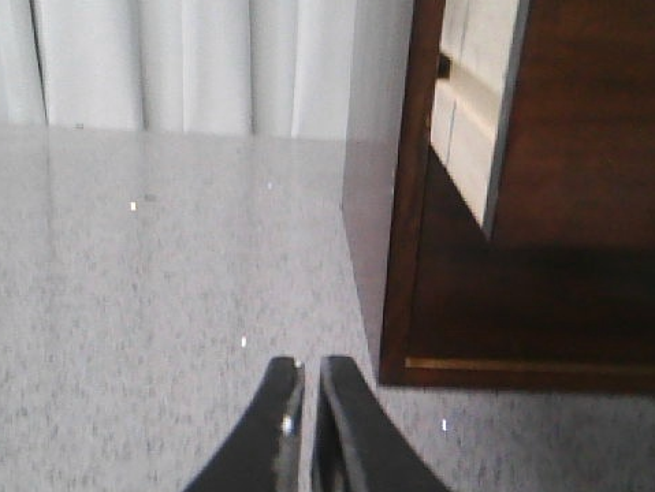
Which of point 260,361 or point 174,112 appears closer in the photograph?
point 260,361

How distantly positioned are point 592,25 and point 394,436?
11.0cm

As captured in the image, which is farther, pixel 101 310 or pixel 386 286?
pixel 101 310

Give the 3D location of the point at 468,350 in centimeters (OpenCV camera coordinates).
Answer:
(6.3, 4.6, 30.4)

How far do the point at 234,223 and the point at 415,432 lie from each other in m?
0.269

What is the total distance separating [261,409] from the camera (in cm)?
9.3

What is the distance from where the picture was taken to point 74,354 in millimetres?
329

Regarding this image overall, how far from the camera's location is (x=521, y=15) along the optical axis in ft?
0.499

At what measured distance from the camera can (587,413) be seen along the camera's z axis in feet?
0.990

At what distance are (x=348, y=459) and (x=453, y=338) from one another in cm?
22.7

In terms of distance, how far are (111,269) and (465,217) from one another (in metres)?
0.242

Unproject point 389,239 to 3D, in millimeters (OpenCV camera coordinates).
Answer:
(26, -3, 284)

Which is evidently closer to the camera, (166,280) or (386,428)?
(386,428)

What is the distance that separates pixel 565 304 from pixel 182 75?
585 mm

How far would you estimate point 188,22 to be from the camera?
2.418 feet

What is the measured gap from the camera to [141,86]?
77.6cm

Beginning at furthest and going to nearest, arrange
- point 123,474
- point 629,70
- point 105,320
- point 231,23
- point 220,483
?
point 231,23 > point 105,320 > point 123,474 > point 629,70 > point 220,483

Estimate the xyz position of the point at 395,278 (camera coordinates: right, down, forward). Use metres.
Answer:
(0.029, 0.014, 0.289)

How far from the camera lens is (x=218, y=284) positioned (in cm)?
41.0

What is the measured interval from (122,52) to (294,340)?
20.71 inches

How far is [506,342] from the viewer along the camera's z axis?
0.303 meters

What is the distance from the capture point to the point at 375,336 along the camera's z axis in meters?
0.320

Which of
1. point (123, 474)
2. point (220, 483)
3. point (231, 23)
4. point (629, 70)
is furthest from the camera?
point (231, 23)
